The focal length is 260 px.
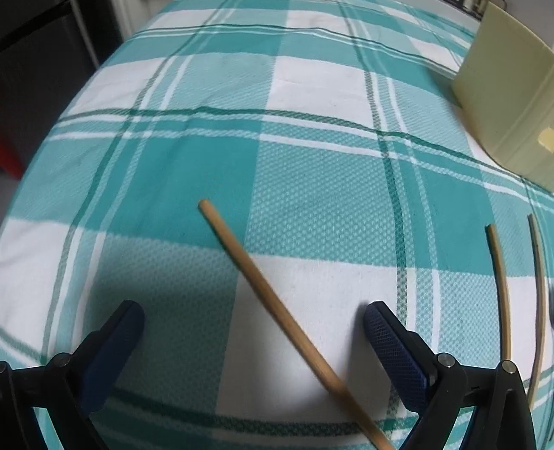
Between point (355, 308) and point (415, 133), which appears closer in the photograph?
point (355, 308)

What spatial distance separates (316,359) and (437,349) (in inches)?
2.55

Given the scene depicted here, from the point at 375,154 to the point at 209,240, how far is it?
0.112m

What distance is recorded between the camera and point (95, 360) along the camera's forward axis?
0.059m

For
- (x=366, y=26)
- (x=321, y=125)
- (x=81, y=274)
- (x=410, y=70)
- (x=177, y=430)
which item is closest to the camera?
(x=177, y=430)

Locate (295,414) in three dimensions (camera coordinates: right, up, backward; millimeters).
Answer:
(10, -79, -89)

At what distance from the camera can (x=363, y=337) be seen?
10.6 cm

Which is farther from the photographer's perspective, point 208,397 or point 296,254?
point 296,254

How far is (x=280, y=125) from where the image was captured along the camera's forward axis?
15.7cm

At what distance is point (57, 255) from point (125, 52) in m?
0.231

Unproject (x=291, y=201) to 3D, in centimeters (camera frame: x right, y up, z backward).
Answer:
(0.7, 1.2, -13.3)

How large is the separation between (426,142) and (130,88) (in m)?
0.235

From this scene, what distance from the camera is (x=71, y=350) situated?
0.087 metres

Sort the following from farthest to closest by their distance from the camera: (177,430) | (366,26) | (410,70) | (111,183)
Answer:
(366,26), (410,70), (111,183), (177,430)

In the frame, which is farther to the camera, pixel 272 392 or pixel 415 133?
pixel 415 133

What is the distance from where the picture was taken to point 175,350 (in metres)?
0.097

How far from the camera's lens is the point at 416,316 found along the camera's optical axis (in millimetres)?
111

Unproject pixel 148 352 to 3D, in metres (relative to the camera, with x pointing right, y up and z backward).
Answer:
(-0.055, -0.056, -0.094)

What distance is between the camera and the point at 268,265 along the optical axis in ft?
0.385

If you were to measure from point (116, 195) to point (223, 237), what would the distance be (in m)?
0.069

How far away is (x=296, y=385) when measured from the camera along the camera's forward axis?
0.310 ft

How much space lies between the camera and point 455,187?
15.0cm

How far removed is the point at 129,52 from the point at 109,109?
0.356 feet
